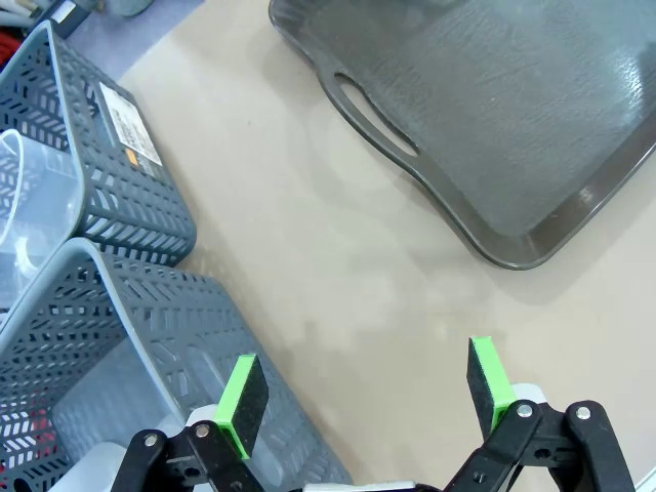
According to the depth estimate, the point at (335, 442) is 9.5 in from the camera.
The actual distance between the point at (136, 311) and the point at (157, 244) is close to 3.7 in.
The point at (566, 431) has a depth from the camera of 3.1 in.
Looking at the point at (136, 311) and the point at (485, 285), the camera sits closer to the point at (136, 311).
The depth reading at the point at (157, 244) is 9.2 in.
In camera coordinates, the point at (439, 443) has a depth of 8.9 in.
